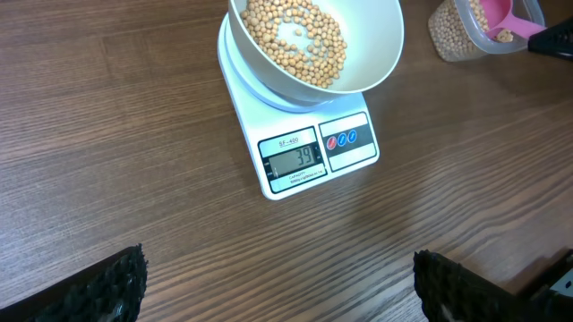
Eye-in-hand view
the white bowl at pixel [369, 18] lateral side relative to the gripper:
right
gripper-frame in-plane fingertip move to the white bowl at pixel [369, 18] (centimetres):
8.5 right and 7.4 up
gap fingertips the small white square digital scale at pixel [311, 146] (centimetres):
22.1
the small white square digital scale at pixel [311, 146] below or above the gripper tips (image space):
above
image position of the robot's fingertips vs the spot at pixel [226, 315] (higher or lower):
higher
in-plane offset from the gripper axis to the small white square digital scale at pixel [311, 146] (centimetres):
2.5 right and 4.9 down
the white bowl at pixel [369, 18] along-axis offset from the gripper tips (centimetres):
26.7
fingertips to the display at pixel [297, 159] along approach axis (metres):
0.201
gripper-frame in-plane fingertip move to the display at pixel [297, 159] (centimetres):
1.0 right and 5.8 down
